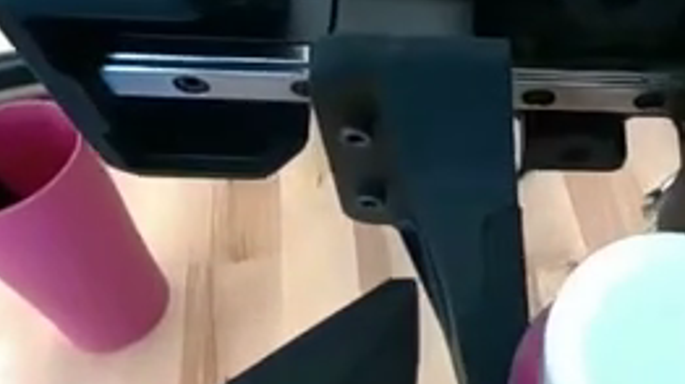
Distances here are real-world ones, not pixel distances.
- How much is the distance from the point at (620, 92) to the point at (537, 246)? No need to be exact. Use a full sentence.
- The direct distance between the point at (620, 92) and the point at (537, 246) works out to 35 cm.
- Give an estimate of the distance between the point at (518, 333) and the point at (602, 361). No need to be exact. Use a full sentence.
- Going straight from the point at (518, 333) to the point at (602, 361) covers 3 cm.
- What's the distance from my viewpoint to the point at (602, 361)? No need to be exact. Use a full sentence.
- The image puts the point at (602, 361) at a depth of 8 cm.
